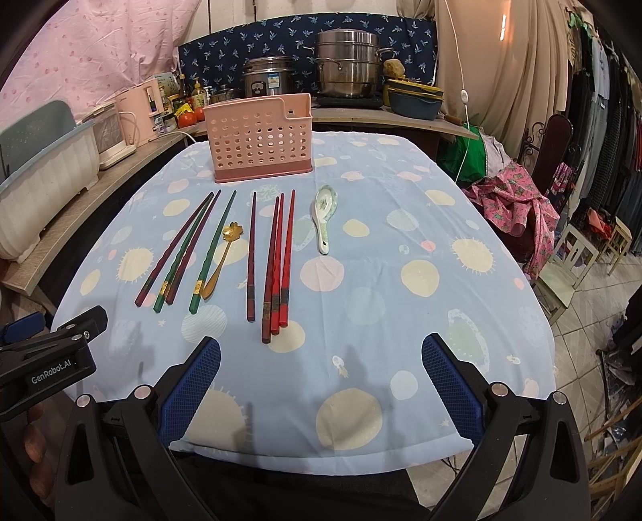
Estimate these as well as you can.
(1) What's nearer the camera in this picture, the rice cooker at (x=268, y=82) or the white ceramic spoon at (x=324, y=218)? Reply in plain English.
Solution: The white ceramic spoon is the nearer one.
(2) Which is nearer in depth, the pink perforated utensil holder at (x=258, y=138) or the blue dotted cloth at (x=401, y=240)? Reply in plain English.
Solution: The blue dotted cloth is nearer the lens.
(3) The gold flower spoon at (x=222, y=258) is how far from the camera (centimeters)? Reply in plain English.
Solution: 27.6 cm.
